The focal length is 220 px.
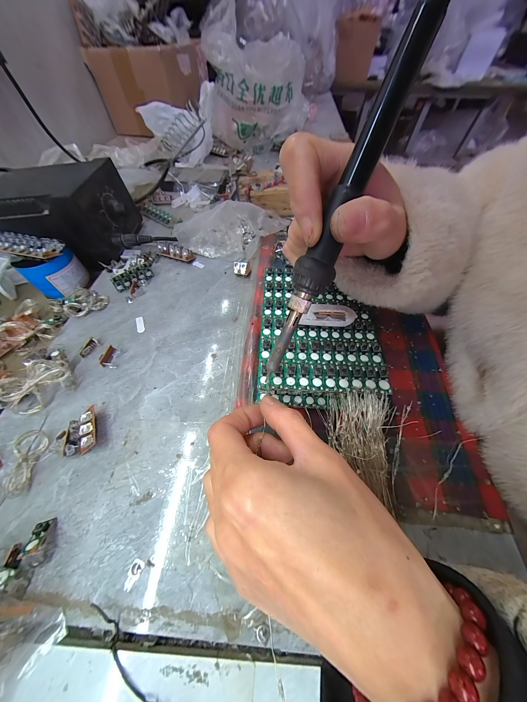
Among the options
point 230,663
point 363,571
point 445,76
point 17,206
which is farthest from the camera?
point 445,76

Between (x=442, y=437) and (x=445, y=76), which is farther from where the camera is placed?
(x=445, y=76)

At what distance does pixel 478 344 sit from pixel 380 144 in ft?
0.497

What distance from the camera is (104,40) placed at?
0.451 m

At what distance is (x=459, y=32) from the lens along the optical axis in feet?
3.291

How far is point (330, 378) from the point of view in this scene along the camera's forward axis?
0.163 m

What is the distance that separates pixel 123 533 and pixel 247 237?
0.354m

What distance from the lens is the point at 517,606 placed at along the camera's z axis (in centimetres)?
7.3

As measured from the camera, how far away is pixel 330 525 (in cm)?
7.9

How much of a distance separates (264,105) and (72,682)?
73.9 centimetres

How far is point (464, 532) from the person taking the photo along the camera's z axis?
15.3cm

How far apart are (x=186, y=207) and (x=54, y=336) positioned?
290mm

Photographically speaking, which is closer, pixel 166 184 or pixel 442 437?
pixel 442 437

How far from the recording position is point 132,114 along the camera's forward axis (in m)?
0.566

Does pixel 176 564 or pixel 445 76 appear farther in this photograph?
pixel 445 76

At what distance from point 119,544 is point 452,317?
1.020 feet

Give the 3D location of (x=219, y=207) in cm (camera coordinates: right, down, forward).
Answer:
(-5.7, -18.5, 28.8)

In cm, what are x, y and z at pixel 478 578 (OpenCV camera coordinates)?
(8.5, 9.0, 8.8)

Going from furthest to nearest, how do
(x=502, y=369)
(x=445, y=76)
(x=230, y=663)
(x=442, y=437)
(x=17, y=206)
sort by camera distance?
(x=445, y=76), (x=17, y=206), (x=442, y=437), (x=502, y=369), (x=230, y=663)

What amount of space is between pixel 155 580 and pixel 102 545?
1.67 inches

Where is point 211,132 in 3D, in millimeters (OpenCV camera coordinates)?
(-117, -487, 498)

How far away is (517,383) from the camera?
13.6 centimetres

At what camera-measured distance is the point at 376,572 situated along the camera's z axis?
73 millimetres
